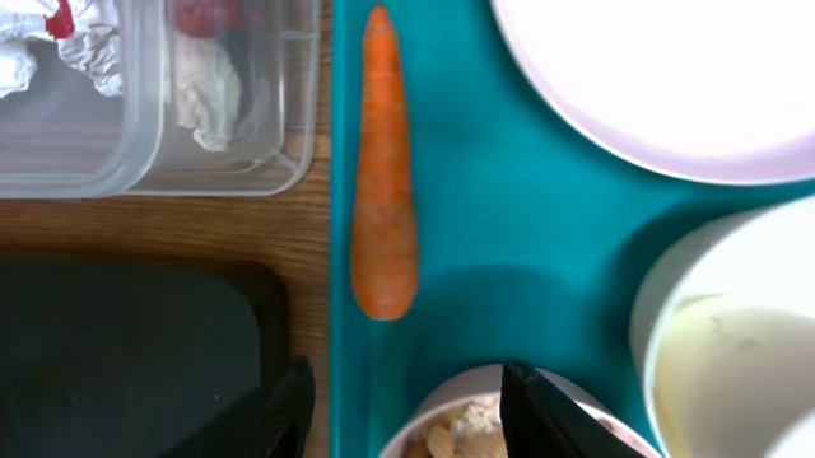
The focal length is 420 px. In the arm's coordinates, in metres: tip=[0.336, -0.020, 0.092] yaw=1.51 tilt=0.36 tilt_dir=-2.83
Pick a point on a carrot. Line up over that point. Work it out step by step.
Carrot: pixel (383, 234)
Where the gripper would land: (435, 279)
Error right in the picture: about -0.018 m
Error up in the picture: about 0.023 m
Picture right, in the arm's axes = (cos(yaw), sin(yaw)) = (cos(1.51), sin(1.51)) = (0.061, 0.998)
Picture up, in the arm's axes = (-sin(yaw), cos(yaw)) = (-0.998, 0.061)
Move = error right * picture right + error up * picture up = -0.018 * (0.061, 0.998) + 0.023 * (-0.998, 0.061) = (-0.024, -0.017) m
Goal = tip + move = (0.336, -0.020) + (-0.024, -0.017) = (0.312, -0.037) m
Distance to move = sqrt((-0.024)^2 + (-0.017)^2) = 0.029 m
Lined up before moving (within 0.02 m)? 0.029 >= 0.02, so no
